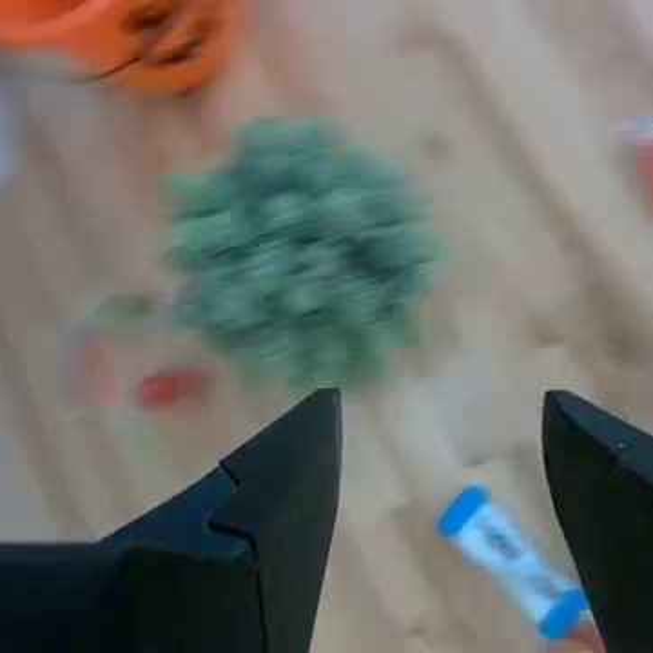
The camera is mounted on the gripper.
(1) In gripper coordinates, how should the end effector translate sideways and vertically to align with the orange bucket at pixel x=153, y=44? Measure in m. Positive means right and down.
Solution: (-0.163, -0.090)
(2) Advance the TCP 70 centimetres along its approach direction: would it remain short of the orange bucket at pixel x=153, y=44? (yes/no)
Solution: no
